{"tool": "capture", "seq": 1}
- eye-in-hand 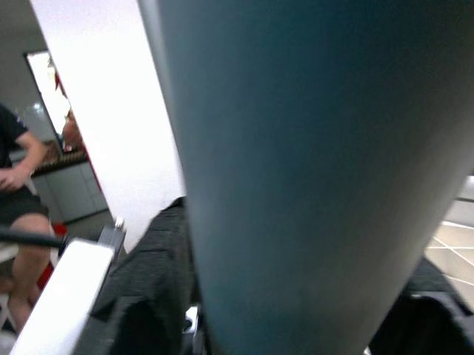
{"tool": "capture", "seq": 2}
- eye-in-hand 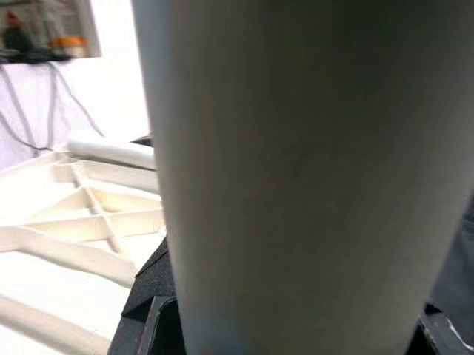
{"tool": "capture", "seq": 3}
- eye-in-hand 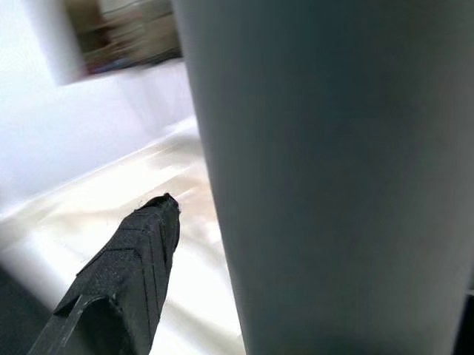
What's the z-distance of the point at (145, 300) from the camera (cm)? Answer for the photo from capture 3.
6.8
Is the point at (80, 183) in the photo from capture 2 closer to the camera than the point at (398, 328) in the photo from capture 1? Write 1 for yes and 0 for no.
0
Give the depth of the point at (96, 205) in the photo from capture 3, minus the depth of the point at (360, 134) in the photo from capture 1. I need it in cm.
36.5
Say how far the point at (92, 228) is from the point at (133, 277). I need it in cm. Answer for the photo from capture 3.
32.9
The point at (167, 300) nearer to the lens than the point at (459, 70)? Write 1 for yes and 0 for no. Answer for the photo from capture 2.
0
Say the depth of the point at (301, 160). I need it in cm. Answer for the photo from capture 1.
4.6
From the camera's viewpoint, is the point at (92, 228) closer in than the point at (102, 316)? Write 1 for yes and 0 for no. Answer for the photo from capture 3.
0
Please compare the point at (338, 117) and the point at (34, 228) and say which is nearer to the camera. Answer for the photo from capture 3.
point at (338, 117)
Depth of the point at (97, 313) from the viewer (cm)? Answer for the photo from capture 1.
5.8
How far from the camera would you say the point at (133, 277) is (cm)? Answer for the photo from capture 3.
6.5
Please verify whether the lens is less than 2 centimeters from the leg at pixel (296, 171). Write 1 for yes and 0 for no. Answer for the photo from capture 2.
0
